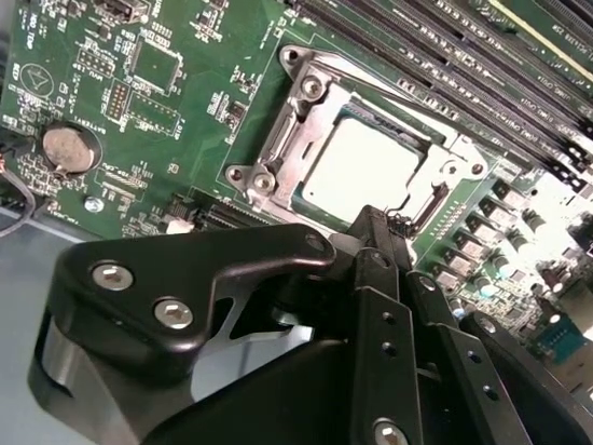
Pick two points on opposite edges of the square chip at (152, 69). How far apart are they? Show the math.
True span ≈ 1.4 cm
Edge pixels: (146, 82), (162, 50)
Span in the image = √((162 − 146)² + (82 − 50)²) = 36 px
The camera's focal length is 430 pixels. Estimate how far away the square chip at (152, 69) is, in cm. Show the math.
Depth = focal length × true span / span in the image = 430 × 1.4 / 36 = 16.7 cm
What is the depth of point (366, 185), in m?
0.19
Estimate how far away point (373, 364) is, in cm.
7.7
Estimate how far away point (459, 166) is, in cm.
18.9
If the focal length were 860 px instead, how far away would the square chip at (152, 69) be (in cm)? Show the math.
Depth = focal length × true span / span in the image = 860 × 1.4 / 36 = 33.4 cm
